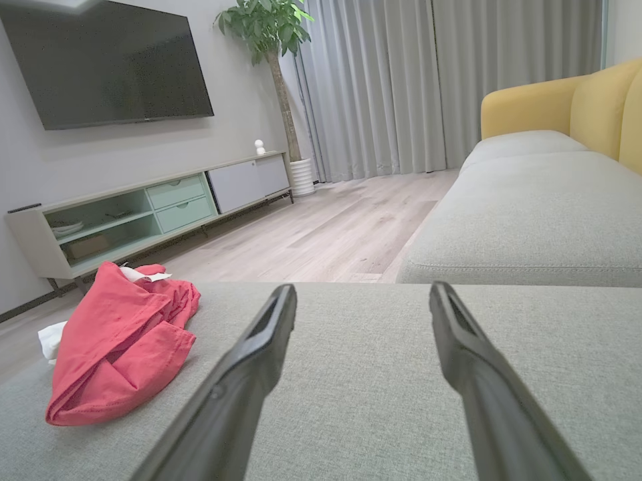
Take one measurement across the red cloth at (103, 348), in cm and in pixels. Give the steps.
Actual size ≈ 13.1 cm
Edges: (61, 338), (180, 368)
Size in the image = √((180 - 61)² + (368 - 338)²) = 123 px
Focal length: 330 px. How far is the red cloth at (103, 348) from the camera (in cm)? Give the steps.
Distance from the camera = focal length · actual size / size in the image = 330 · 13.1 / 123 = 35.1 cm
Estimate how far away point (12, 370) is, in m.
1.177
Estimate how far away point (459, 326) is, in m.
0.087
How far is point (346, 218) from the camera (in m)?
2.310
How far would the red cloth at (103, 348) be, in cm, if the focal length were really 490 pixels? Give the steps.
Distance from the camera = focal length · actual size / size in the image = 490 · 13.1 / 123 = 52.2 cm
